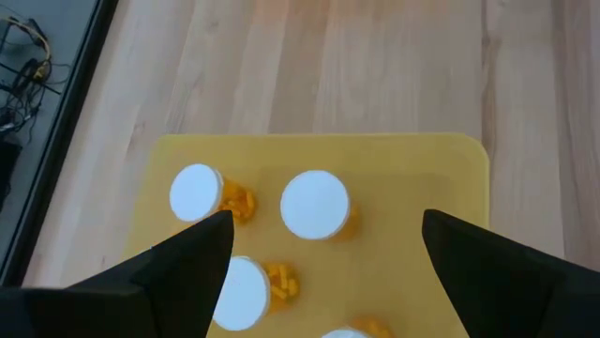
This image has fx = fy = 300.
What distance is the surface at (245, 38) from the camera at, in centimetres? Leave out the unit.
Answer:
34.5
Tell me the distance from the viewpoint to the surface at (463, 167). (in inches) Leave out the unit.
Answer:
9.0
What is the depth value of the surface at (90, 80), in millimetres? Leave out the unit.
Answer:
427
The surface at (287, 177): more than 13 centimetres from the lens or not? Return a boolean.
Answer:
True
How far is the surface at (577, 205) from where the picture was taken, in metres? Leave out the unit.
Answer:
0.199
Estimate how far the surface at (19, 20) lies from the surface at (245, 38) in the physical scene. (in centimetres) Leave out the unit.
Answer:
302.7
